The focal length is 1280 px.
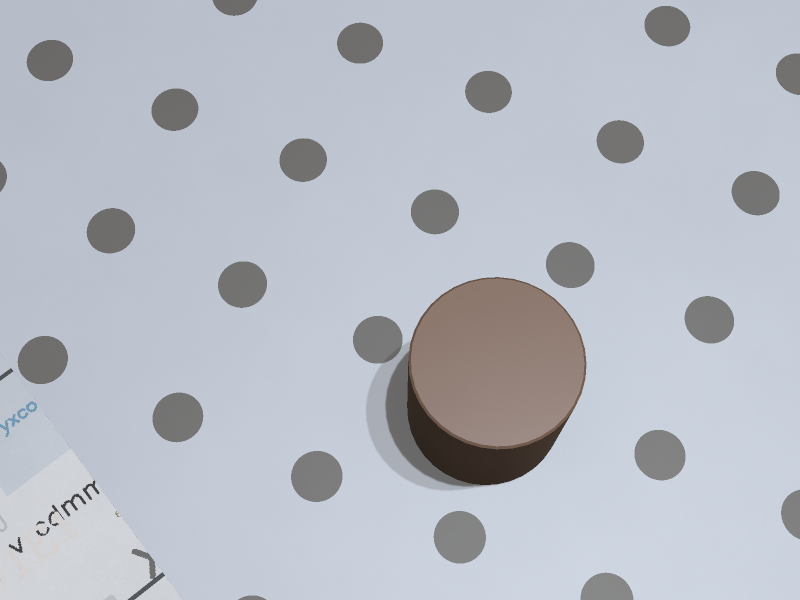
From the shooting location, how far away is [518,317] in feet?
1.133

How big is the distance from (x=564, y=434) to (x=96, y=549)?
0.146 meters

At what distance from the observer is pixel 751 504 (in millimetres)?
387

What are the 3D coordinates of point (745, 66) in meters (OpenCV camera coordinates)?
(0.117, -0.079, 0.432)

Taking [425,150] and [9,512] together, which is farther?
[425,150]

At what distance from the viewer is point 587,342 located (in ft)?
1.321

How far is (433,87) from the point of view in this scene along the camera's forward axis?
430mm

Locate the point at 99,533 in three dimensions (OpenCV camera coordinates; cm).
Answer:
(-9.0, 7.0, 38.4)

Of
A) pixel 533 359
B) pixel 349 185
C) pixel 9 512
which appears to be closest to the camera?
pixel 533 359

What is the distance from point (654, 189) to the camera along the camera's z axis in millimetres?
419

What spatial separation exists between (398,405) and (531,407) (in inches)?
2.70

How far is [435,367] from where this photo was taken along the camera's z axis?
0.341m

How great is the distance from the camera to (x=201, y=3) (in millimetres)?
440

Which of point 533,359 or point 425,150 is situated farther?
point 425,150

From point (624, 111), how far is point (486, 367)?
129 mm

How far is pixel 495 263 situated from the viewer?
1.348 ft

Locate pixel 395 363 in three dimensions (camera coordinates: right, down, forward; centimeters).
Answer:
(-0.1, 2.0, 40.1)

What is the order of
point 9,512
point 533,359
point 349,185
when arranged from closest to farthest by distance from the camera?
point 533,359, point 9,512, point 349,185

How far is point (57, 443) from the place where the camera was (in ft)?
1.288

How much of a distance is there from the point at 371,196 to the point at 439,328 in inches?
3.41

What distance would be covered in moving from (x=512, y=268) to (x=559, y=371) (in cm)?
7.6

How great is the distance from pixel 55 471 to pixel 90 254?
0.071 m

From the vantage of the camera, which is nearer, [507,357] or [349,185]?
[507,357]
